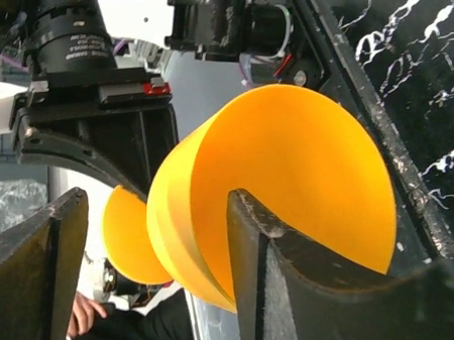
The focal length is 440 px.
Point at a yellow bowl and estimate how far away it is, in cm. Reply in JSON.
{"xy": [282, 145], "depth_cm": 17.1}
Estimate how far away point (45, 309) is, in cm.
9.3
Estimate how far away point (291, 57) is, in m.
0.526
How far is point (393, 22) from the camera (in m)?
0.387
